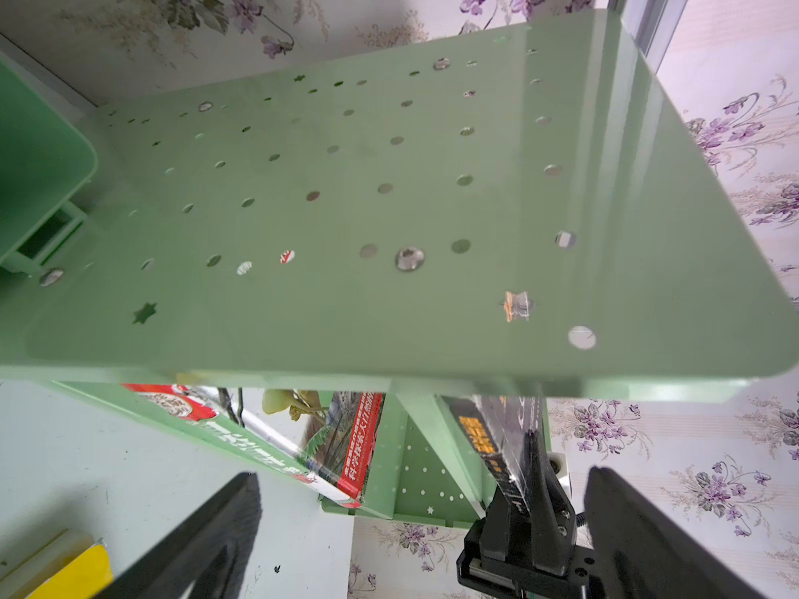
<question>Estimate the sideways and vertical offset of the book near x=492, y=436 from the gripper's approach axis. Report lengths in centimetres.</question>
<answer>Right: 2.7 centimetres / down: 2.1 centimetres.</answer>
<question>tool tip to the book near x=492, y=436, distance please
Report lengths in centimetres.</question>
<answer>4.9 centimetres.</answer>
